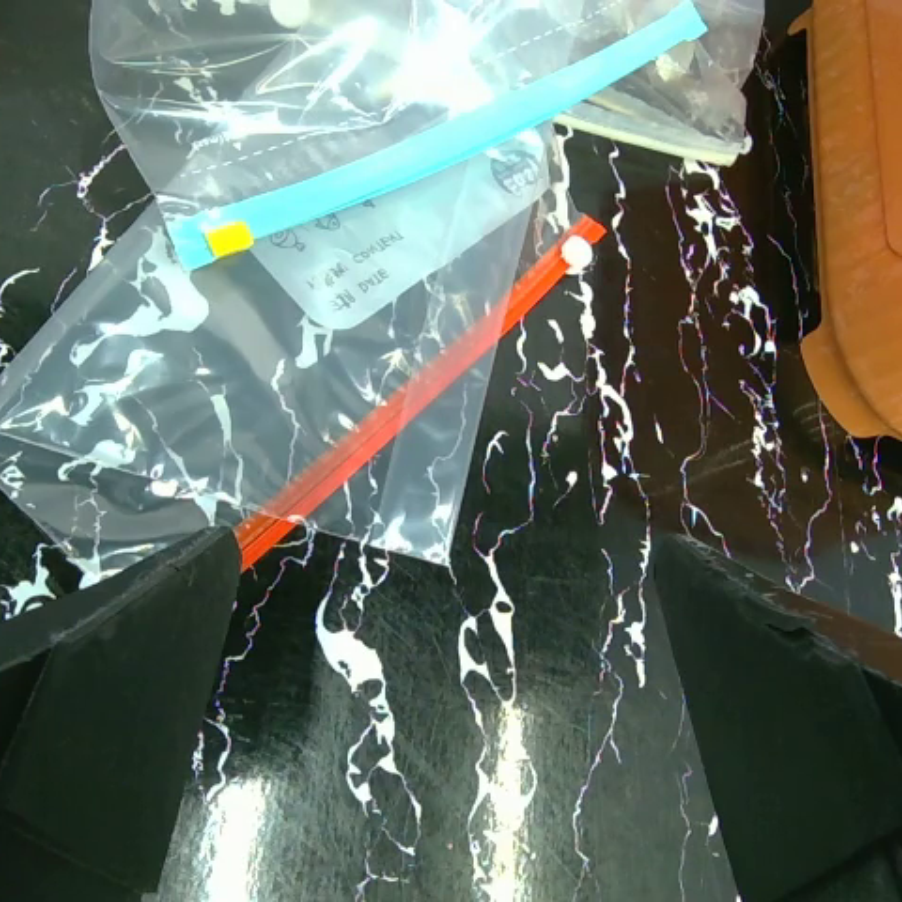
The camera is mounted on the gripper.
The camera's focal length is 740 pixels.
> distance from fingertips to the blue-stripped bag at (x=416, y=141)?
Approx. 19.5 cm
